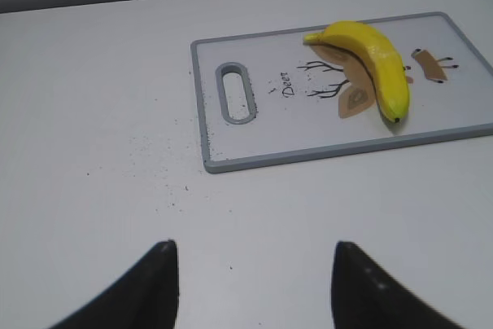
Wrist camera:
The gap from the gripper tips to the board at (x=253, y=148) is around 0.320 m.
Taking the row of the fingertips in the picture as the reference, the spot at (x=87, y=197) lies above it.
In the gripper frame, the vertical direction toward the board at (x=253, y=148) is down.
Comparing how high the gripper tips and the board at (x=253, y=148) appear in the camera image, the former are lower.
